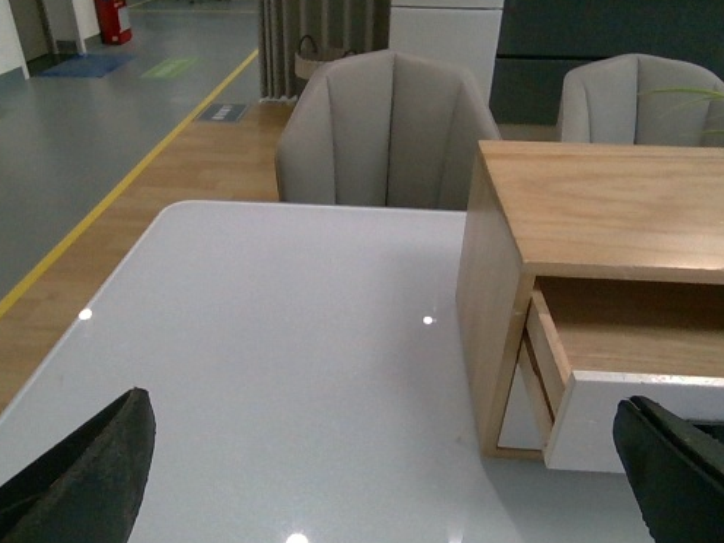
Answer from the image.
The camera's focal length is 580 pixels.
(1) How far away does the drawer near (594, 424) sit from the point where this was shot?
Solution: Around 35.4 cm.
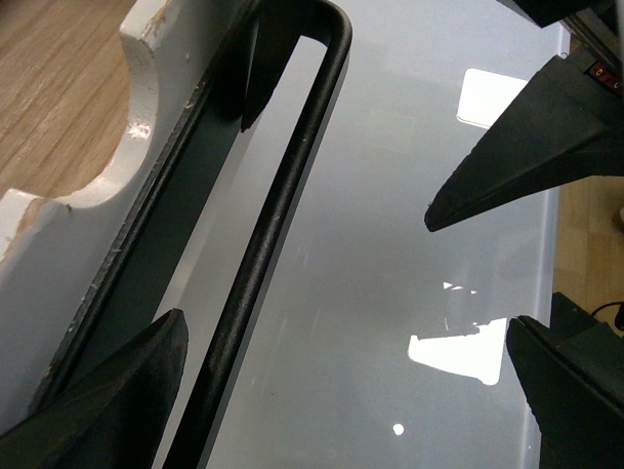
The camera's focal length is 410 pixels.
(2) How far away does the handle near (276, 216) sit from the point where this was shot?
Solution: Around 10.1 cm.
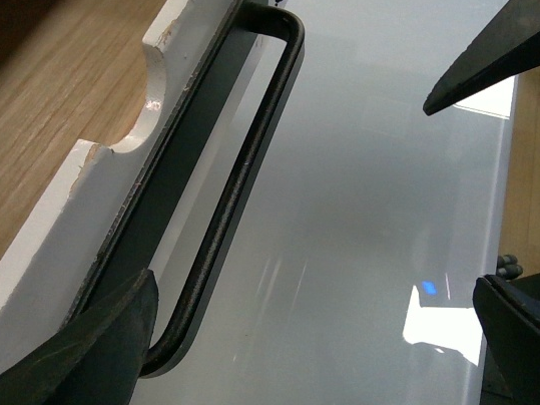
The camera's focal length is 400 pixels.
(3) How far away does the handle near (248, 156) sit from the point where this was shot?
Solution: Around 14.5 cm.
